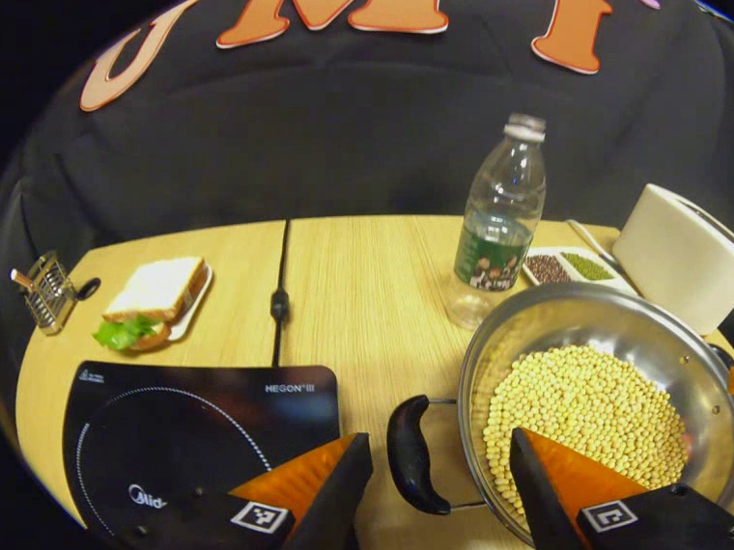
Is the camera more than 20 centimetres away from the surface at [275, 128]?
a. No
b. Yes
b. Yes
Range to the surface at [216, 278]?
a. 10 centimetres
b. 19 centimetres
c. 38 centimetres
c. 38 centimetres
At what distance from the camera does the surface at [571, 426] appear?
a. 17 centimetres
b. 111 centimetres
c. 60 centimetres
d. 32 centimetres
a. 17 centimetres
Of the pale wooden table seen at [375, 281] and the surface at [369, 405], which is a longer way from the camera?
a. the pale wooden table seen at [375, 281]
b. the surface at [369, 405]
a. the pale wooden table seen at [375, 281]
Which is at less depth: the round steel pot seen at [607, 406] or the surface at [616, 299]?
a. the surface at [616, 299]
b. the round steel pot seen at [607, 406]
b. the round steel pot seen at [607, 406]
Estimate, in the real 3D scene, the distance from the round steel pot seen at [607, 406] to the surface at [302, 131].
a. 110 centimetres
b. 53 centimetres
b. 53 centimetres
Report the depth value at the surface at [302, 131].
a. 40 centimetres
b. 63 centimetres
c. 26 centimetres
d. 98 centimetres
a. 40 centimetres
